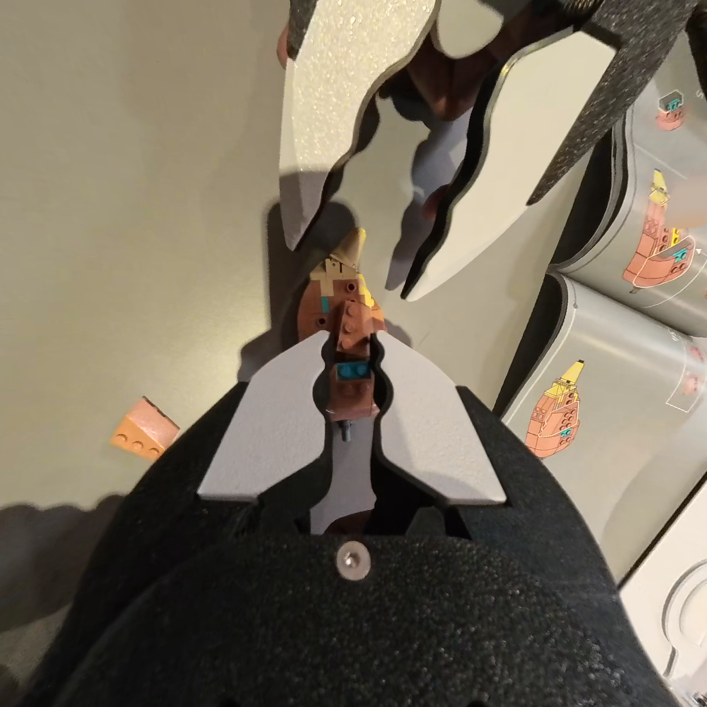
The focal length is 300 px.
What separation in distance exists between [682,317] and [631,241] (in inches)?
3.05

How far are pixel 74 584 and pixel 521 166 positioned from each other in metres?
0.283

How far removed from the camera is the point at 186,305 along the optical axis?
15.3 cm

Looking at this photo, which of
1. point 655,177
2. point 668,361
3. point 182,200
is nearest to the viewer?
point 182,200

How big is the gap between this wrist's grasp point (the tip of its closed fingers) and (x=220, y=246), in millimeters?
84

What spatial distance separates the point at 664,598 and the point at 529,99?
37.7cm

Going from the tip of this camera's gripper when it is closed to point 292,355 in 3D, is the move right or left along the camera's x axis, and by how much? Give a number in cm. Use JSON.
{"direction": "left", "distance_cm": 2.2}

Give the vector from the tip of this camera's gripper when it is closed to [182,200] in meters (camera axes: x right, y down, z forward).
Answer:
(-0.084, -0.068, 0.003)

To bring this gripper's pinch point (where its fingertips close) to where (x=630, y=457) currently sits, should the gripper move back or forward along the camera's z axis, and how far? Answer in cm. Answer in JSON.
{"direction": "forward", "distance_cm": 6.4}

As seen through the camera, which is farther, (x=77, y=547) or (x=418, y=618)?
(x=77, y=547)

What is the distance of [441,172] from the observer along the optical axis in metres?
0.170

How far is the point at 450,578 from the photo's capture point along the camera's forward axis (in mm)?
48

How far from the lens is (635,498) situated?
0.229 metres

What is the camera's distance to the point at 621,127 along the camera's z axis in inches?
6.86

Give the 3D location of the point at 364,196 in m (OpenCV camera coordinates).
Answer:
(0.006, -0.087, 0.164)

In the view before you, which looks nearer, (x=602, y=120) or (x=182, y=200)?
(x=602, y=120)

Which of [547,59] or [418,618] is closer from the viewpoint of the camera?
[418,618]

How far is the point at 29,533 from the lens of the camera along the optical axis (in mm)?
152

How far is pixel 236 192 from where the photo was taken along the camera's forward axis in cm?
15.1

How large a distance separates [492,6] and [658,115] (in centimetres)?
17.6

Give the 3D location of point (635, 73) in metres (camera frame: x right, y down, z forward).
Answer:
(0.081, -0.080, 0.085)

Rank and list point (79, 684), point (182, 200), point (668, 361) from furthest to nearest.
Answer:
point (668, 361)
point (182, 200)
point (79, 684)

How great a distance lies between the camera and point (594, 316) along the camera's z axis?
0.174 metres

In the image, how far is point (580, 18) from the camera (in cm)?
8.1

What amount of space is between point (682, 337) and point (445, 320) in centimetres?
16.4

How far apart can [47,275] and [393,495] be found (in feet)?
0.599

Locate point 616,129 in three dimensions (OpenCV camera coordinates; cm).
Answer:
(15.5, -13.2, 17.5)
